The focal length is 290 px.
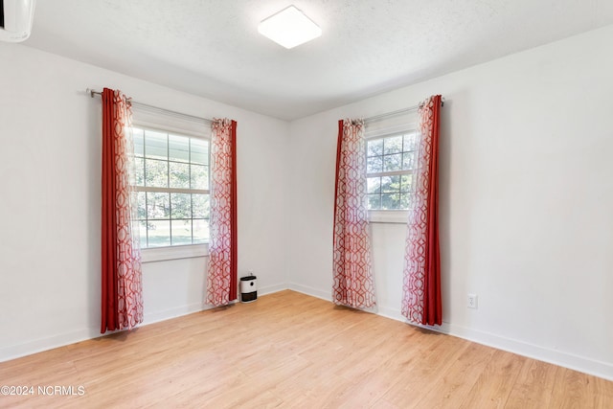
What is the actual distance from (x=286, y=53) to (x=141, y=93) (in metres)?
1.62

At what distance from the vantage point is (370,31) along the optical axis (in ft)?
7.04

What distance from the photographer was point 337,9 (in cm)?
190

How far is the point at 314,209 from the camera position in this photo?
4.11 metres

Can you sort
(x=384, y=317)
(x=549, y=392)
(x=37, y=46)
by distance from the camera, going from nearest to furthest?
(x=549, y=392), (x=37, y=46), (x=384, y=317)

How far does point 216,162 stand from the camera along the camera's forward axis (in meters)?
3.46

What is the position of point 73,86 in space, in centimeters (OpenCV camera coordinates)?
(-207, -105, 260)

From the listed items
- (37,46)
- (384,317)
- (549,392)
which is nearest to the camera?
(549,392)

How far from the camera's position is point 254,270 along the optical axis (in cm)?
402

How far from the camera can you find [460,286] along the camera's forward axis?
275 centimetres

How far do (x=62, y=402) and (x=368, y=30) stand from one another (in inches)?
125

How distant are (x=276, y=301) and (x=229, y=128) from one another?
227 centimetres

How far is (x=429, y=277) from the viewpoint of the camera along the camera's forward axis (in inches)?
109

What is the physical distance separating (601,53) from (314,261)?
341 cm

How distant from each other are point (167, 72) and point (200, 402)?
110 inches

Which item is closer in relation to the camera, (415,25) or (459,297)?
(415,25)

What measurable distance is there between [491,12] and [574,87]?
93 centimetres

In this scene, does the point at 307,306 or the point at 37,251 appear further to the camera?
the point at 307,306

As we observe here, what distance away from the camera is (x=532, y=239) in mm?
2389

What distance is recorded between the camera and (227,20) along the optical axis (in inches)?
80.3

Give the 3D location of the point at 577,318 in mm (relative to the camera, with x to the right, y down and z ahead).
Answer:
(2023, 852, 2188)

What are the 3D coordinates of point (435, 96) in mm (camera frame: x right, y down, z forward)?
(1238, -1041, 2812)

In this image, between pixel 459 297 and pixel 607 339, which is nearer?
pixel 607 339
